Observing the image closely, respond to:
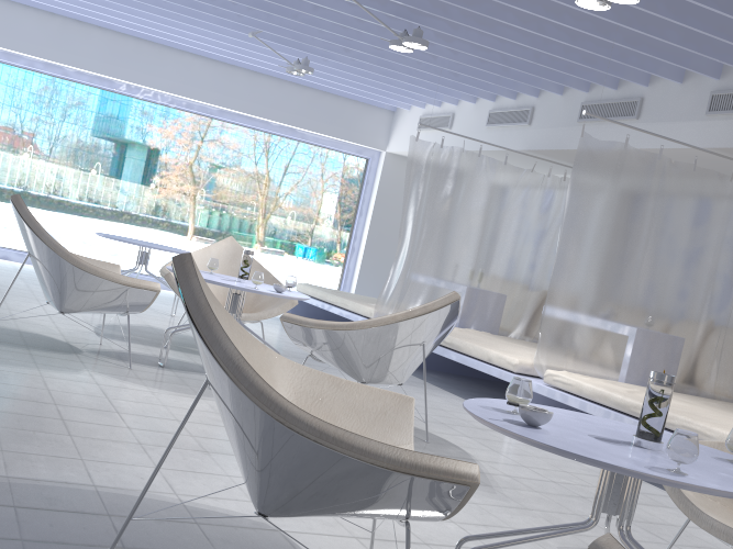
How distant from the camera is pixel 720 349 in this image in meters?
6.65

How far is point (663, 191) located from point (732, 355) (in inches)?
51.6

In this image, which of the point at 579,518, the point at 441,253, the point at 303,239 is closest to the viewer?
the point at 579,518

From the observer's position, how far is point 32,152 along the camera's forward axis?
11116 mm

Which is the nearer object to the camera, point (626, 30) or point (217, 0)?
point (626, 30)

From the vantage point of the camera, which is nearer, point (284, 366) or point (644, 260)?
point (284, 366)

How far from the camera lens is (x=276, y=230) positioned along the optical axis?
12.4m

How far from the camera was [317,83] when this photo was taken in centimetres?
1052

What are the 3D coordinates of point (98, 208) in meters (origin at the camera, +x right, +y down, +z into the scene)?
(-3.18, -0.79, 11.49)

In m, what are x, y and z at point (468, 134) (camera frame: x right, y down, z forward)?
(0.97, -1.33, 9.36)

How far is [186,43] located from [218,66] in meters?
0.59

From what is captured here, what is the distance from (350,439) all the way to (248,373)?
0.26m

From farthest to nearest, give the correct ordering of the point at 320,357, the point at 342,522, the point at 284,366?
the point at 320,357
the point at 342,522
the point at 284,366

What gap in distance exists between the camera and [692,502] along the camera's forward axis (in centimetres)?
299

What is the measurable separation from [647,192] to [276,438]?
475 centimetres

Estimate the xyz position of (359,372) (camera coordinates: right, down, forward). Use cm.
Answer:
(-3, 49, 480)

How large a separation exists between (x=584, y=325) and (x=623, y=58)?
1.85 m

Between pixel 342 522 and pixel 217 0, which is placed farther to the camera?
pixel 217 0

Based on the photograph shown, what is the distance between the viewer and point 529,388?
245 centimetres

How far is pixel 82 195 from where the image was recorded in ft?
37.4

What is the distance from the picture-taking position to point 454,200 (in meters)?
8.16

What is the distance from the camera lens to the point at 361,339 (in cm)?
468

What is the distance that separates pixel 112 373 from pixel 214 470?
5.16 feet
